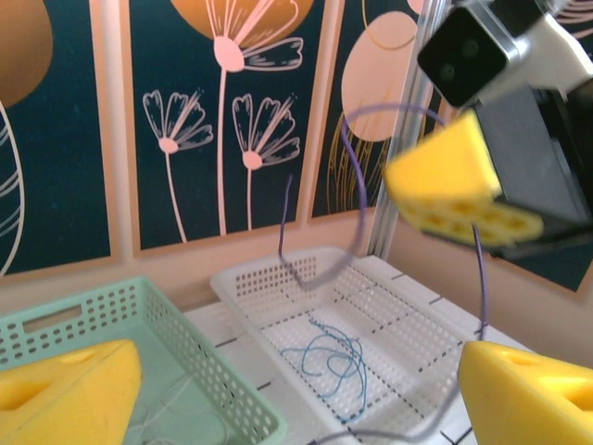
range to the teal basket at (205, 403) from gripper tips: 17 in.
